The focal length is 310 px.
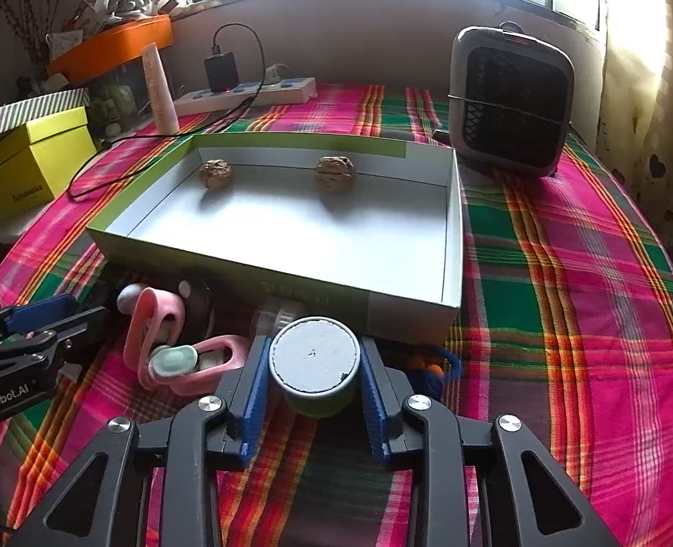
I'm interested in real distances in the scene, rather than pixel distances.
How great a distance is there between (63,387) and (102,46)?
1.809 ft

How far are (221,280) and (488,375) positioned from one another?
14.1cm

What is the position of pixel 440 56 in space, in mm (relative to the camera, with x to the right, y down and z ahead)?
(200, -392, 435)

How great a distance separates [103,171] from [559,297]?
504 mm

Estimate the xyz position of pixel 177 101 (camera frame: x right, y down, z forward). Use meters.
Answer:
(-0.278, -0.309, 0.431)

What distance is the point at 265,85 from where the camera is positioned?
41.2 centimetres

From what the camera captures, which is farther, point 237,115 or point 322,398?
point 237,115

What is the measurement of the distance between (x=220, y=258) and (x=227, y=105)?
39.7 cm

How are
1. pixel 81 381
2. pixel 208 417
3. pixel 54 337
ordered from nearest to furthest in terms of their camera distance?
pixel 208 417, pixel 54 337, pixel 81 381

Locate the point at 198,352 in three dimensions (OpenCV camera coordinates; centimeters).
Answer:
(-6.0, 3.5, 12.3)

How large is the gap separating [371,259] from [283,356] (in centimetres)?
9.1

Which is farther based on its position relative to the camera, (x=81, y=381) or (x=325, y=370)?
(x=81, y=381)

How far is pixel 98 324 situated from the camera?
0.134 meters

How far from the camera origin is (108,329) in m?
0.143

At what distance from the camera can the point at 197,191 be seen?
0.242m

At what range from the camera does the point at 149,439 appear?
0.062 m

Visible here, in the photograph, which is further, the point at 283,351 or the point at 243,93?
the point at 243,93

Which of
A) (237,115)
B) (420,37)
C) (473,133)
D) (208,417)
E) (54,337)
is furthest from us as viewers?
(420,37)

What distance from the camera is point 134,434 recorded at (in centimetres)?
5.9

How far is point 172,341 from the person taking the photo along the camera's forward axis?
0.421 feet

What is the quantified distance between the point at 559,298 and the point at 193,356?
8.08 inches

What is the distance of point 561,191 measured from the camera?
234mm

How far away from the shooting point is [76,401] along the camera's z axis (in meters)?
0.117
